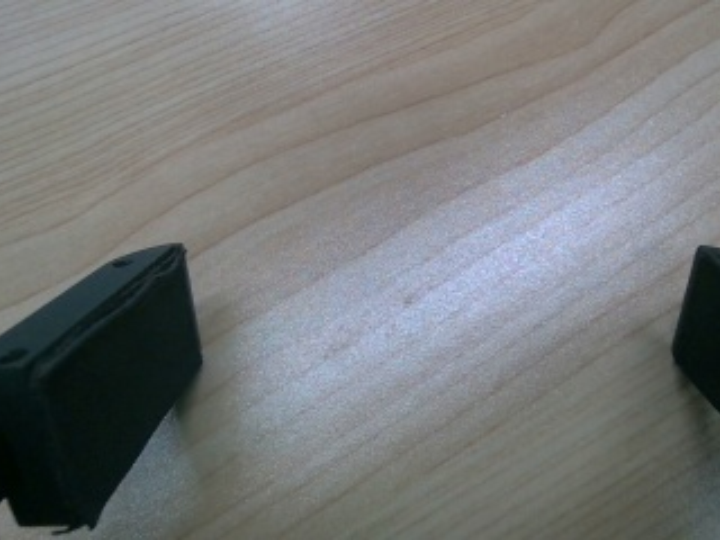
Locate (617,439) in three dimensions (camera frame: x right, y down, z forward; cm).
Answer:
(5.0, 3.3, 8.9)

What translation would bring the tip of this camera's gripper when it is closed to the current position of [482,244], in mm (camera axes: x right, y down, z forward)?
(7, -8, -4)

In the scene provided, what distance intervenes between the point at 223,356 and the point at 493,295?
57mm

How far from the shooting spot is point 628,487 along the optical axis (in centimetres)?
8.6

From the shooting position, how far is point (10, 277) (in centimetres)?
11.1

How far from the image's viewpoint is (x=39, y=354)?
0.06 m

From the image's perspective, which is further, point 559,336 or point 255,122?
point 255,122

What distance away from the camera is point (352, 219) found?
0.363 feet

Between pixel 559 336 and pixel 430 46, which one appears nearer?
pixel 559 336

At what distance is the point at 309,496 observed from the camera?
9.0 centimetres

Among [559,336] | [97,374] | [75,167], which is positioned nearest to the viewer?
[97,374]

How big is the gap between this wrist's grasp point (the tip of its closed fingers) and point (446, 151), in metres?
0.03

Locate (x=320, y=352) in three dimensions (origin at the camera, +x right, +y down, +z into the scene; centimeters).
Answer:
(-0.8, 1.7, 10.0)

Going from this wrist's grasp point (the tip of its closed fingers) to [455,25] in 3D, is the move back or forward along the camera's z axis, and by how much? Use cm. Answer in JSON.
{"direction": "forward", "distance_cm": 2.1}

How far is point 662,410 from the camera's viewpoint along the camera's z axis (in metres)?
0.09

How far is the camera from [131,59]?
5.23 inches

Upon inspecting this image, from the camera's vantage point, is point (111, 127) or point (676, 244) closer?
point (676, 244)

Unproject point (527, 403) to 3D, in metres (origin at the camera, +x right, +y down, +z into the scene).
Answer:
(0.033, 0.026, 0.093)

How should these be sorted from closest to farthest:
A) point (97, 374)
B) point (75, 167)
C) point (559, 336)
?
point (97, 374)
point (559, 336)
point (75, 167)

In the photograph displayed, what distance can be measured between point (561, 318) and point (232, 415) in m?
0.07

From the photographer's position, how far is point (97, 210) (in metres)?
0.12

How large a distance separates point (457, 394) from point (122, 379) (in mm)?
58

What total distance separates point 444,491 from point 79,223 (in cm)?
9.7

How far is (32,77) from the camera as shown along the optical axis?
5.20 inches

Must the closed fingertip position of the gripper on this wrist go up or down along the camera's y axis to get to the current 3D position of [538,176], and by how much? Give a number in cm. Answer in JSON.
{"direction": "up", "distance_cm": 2.4}

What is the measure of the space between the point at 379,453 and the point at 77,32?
134 mm

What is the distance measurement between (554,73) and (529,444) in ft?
0.30
